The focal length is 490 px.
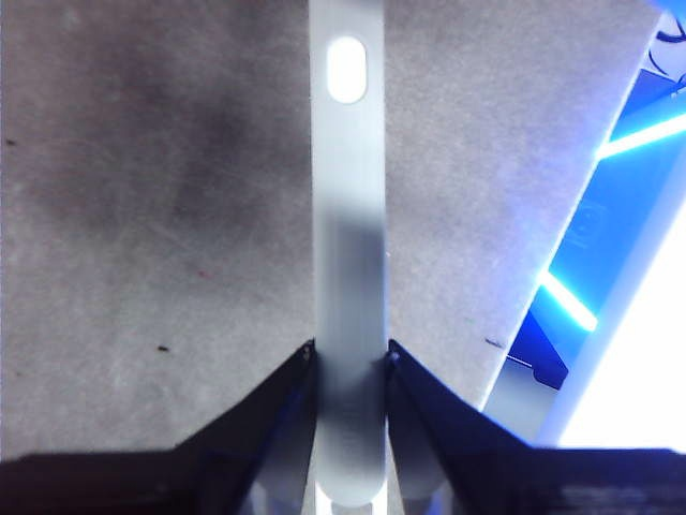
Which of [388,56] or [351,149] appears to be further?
[388,56]

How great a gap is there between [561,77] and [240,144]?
5.57 inches

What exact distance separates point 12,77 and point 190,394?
6.72 inches

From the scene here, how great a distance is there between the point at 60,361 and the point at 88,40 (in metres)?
0.154

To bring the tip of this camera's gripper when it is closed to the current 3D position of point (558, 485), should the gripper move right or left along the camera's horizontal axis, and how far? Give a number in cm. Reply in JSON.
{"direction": "right", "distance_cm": 2.2}

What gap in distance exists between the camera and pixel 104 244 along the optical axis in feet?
0.765

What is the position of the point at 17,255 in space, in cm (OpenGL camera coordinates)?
(-16.2, 0.1, -23.8)

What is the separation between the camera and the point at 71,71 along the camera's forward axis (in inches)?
8.78

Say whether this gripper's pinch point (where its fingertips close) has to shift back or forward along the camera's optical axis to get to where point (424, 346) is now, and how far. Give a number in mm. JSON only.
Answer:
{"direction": "forward", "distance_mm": 95}

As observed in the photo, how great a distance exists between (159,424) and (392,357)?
0.577 ft

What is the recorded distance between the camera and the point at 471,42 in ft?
0.680

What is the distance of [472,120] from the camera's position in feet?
0.694

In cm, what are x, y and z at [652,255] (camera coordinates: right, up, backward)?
(13.3, 0.1, -21.7)

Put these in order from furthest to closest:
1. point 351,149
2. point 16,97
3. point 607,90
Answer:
1. point 16,97
2. point 607,90
3. point 351,149

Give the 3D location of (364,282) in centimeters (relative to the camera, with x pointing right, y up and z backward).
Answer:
(0.3, -0.6, -11.2)

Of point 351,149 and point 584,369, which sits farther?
point 584,369

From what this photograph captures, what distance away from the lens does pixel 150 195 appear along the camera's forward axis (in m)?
0.228

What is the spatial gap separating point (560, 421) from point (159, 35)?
257mm

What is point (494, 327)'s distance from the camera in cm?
22.3

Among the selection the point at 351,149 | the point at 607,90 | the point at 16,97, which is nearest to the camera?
the point at 351,149

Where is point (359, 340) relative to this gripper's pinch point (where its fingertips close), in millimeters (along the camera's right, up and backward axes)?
(2, 8, 19)

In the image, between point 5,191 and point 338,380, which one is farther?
point 5,191

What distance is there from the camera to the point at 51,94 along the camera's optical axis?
22.5cm

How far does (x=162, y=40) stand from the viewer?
0.218 metres

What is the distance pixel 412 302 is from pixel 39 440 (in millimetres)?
205

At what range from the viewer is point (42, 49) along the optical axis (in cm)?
22.3

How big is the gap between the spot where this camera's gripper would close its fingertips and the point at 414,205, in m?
0.104
